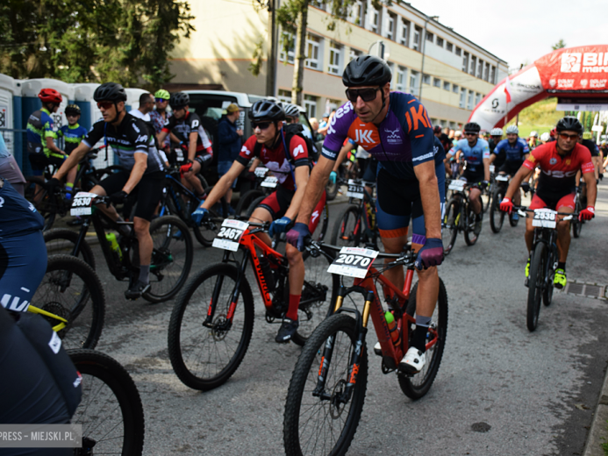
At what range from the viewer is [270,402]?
3.63 metres

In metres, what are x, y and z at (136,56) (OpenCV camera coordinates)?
(-7.08, -7.25, 23.34)

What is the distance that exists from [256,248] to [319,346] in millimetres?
1704

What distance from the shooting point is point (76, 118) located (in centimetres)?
956

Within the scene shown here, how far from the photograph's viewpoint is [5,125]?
10755mm

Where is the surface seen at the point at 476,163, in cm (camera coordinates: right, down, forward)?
(308, -115, 973)

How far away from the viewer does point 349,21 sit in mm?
35455

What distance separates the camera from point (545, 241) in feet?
18.2

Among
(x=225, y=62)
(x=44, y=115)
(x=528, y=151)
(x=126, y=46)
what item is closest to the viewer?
(x=44, y=115)

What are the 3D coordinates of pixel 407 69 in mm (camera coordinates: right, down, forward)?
(8382, -12817, 44334)

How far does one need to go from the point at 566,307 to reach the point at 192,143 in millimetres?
5779

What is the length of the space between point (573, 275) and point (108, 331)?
6.22m

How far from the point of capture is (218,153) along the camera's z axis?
411 inches

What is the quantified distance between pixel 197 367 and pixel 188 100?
6.08 metres

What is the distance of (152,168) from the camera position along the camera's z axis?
5468 millimetres

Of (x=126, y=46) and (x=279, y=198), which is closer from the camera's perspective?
(x=279, y=198)

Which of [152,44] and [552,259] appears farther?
[152,44]

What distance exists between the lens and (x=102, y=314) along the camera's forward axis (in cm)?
406

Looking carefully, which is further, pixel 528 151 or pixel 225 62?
pixel 225 62

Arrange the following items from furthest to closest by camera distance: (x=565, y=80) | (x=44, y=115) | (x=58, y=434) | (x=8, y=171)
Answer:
1. (x=565, y=80)
2. (x=44, y=115)
3. (x=8, y=171)
4. (x=58, y=434)

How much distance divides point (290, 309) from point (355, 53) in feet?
111

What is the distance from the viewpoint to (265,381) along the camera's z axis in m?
3.94

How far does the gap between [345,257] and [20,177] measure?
2.68 meters
